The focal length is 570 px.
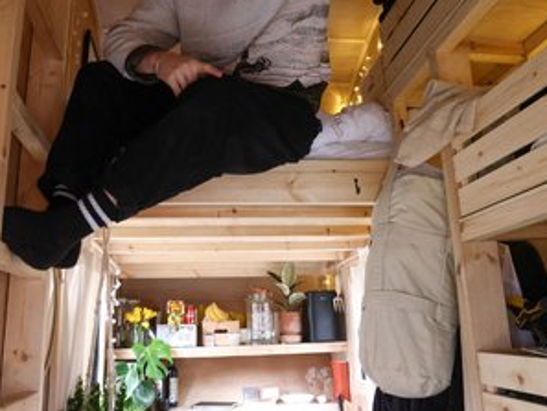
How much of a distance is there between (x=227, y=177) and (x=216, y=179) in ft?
0.13

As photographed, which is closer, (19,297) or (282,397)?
(19,297)

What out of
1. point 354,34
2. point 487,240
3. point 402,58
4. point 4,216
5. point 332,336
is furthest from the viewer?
point 332,336

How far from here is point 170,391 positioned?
164 inches

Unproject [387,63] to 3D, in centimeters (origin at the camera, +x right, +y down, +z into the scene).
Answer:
(44, -55, 219)

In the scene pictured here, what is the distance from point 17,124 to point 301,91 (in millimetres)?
841

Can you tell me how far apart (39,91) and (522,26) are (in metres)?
1.63

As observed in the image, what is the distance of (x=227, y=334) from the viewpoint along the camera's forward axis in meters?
4.22

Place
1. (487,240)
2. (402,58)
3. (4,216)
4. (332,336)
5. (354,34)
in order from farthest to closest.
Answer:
(332,336) > (354,34) > (402,58) > (487,240) > (4,216)

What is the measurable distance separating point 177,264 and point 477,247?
3.06 m

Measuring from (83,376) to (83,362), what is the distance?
67 mm

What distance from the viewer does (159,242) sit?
327cm

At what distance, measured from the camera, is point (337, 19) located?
297cm

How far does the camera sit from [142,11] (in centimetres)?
188

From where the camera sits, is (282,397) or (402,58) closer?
(402,58)

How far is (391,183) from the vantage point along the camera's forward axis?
1932mm

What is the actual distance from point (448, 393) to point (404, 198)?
0.63m

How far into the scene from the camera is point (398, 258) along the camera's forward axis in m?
1.81

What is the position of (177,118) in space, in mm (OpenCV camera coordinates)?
(-247, -224, 1455)

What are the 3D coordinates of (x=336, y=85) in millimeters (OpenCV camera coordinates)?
(395, -764, 3609)

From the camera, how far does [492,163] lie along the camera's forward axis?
4.95ft

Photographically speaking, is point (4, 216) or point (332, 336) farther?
point (332, 336)

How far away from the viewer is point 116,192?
4.62 ft
